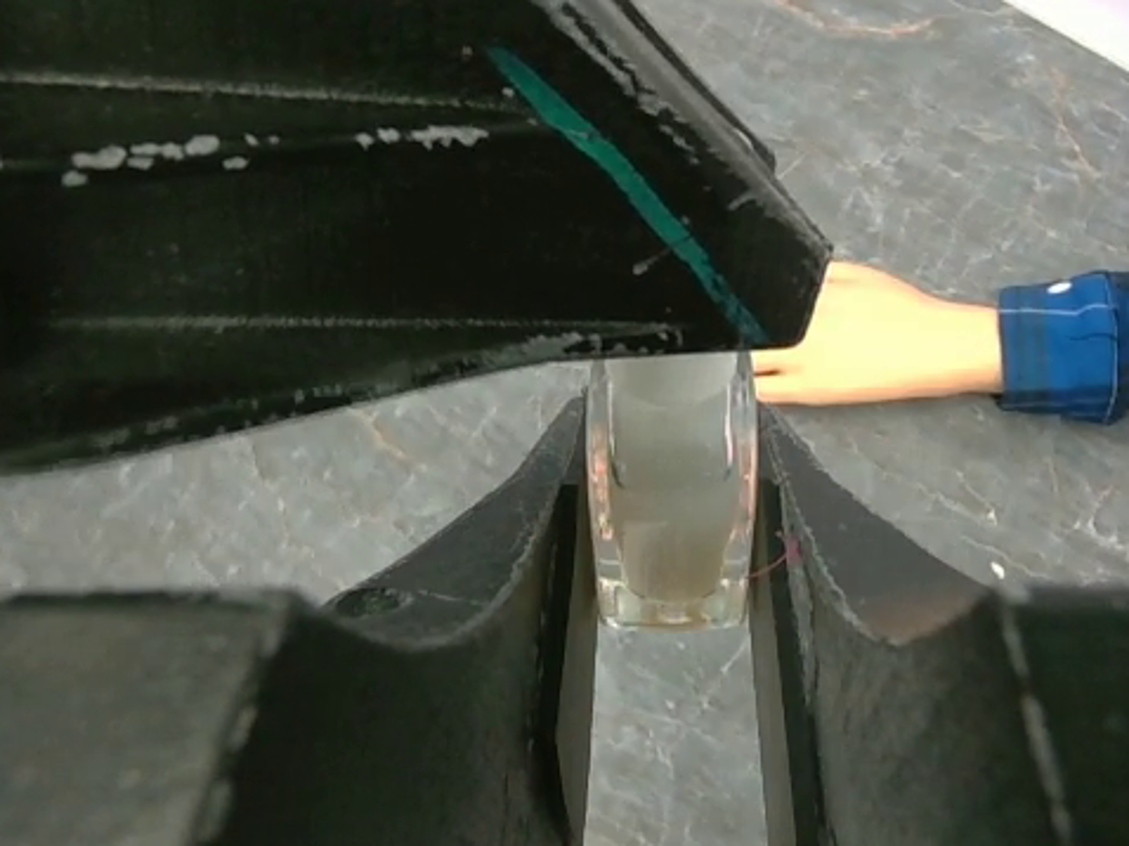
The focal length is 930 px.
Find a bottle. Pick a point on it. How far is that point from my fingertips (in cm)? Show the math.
Where the fingertips would meet: pixel (676, 424), depth ≈ 14.9 cm
Bottle: pixel (674, 435), depth ≈ 10.9 cm
Forward = object depth - fingertip depth = 10.9 - 14.9 = -4.0 cm
Right of the fingertips ≈ 0.0 cm
Down from the fingertips ≈ -0.4 cm
Straight-line distance = sqrt(forward^2 + right^2 + down^2) = sqrt((-4.0)^2 + 0.0^2 + (-0.4)^2) = 4.0 cm
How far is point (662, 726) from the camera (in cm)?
39.9
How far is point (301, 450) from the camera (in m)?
0.48
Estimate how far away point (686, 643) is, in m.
0.42
